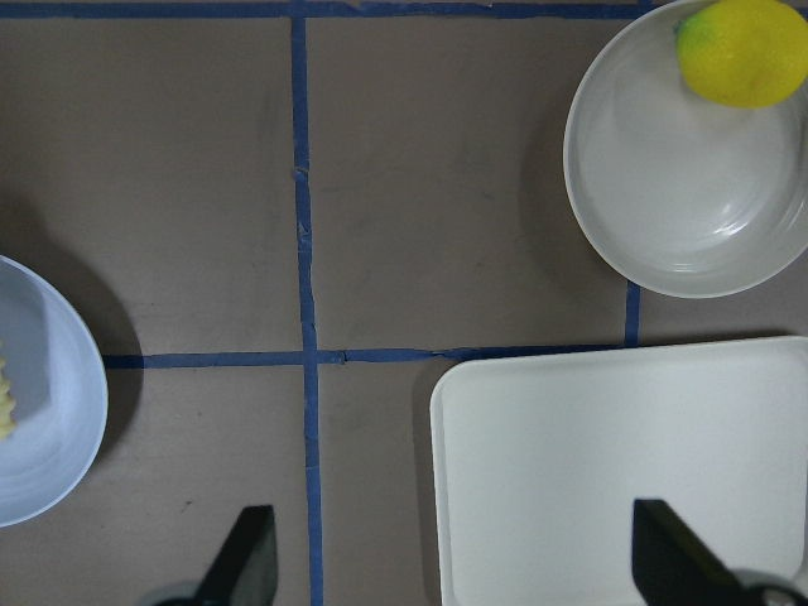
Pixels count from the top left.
Prompt: What side-to-side motion aligns the claw with the lemon at x=741, y=49? Tell me briefly.
Response: Taken left-right from the claw, the lemon at x=741, y=49 is located 19 centimeters to the right.

Prompt: Which way should the end effector shift to line up with the bowl at x=54, y=366, left or right? Tell me briefly.
Response: To reach the bowl at x=54, y=366, the hand has to go left.

Prompt: Advance the TCP 40 centimeters along its approach direction: would it remain short of the lemon at x=741, y=49? Answer yes or no.
Response: No.

